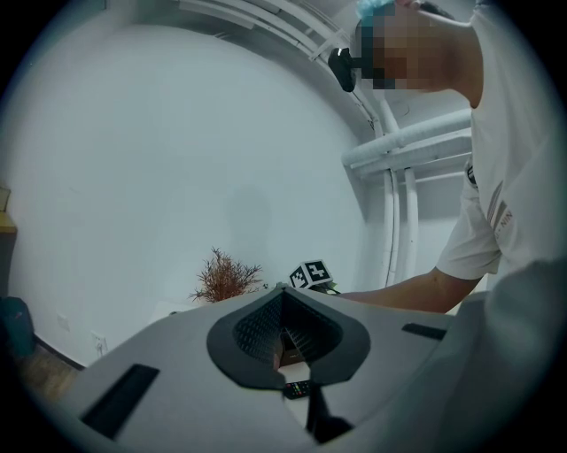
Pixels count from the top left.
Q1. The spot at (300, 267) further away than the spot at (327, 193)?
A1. No

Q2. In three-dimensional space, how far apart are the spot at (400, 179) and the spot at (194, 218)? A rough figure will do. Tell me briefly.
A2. About 1647 mm.

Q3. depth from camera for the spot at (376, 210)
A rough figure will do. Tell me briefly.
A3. It's roughly 1274 mm from the lens.

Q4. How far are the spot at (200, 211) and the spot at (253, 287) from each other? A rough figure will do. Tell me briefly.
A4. About 409 mm apart.

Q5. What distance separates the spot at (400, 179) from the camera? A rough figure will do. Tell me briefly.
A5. It's 1017 mm away.

